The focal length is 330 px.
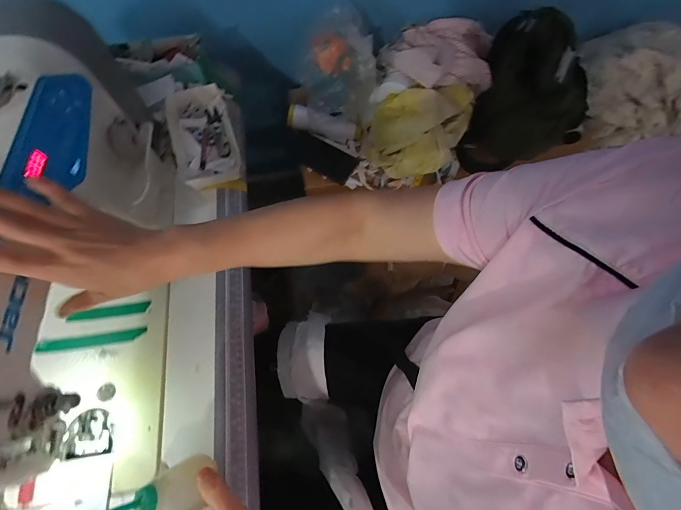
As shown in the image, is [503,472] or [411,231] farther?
[411,231]

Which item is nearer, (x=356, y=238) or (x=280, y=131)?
(x=356, y=238)

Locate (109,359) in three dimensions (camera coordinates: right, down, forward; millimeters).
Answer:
(-308, 139, 438)

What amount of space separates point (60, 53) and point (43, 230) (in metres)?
0.229

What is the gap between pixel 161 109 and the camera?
0.560 m

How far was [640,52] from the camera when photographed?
0.747 metres

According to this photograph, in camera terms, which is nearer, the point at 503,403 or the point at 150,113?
the point at 503,403

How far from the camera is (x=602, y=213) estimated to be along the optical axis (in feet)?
0.674

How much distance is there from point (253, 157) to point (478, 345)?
0.915m

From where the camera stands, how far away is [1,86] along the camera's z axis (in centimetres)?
31.8

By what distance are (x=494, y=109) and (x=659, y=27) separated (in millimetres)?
596

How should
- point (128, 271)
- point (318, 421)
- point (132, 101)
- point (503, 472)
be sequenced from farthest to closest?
point (318, 421)
point (132, 101)
point (128, 271)
point (503, 472)

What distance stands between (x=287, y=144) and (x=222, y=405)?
2.570 ft

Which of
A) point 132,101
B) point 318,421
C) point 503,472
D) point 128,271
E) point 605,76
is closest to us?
point 503,472

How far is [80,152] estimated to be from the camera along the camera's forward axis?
1.182ft

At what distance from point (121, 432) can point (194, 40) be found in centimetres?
64.3

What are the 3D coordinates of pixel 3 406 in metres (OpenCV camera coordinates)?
(-0.277, 0.125, 0.270)

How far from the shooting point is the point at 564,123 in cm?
66.1

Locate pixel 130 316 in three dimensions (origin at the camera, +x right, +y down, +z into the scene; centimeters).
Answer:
(-29.1, 8.6, 45.5)

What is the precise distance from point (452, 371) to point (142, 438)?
377 mm

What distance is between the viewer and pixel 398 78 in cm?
69.4

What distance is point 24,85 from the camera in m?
0.325

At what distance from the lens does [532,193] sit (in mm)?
246
